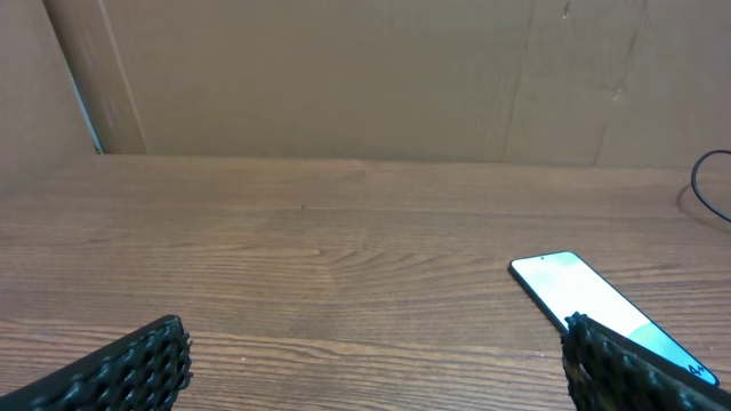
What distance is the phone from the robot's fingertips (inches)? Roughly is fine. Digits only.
12

